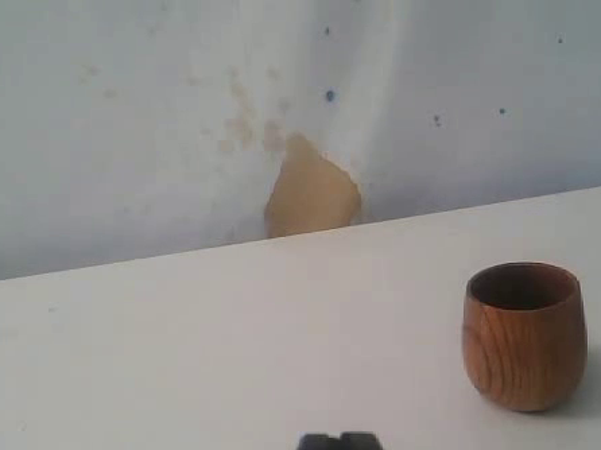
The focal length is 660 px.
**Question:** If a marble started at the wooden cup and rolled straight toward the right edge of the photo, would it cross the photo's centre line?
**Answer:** No.

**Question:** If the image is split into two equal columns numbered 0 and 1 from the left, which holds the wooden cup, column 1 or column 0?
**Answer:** Column 1.

